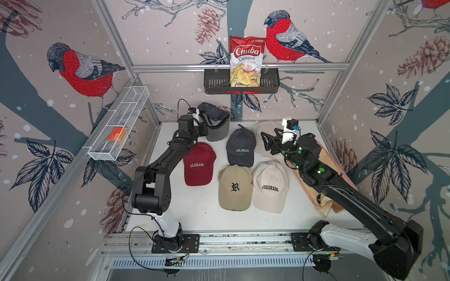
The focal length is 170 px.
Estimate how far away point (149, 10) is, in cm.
76.7
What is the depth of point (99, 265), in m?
0.709
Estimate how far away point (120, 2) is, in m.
0.738
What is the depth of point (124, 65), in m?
0.912
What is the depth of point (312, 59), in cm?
95.5
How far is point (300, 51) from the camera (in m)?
0.927
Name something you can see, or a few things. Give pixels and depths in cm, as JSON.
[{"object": "khaki baseball cap", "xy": [235, 182], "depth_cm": 85.5}, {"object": "cream Colorado baseball cap", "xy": [271, 182], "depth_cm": 86.7}, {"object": "dark grey baseball cap", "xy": [241, 142], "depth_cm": 96.3}, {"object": "orange box in basket", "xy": [117, 134], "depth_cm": 72.7}, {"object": "Chuba cassava chips bag", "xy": [246, 53], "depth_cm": 86.6}]
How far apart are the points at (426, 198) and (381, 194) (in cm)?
18.2
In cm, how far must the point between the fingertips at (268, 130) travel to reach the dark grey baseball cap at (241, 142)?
27.5
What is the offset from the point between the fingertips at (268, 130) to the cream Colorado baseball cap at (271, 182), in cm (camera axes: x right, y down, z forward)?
5.1, 25.8, 15.4
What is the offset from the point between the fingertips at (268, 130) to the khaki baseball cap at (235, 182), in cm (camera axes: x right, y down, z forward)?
-13.1, 25.5, 14.2
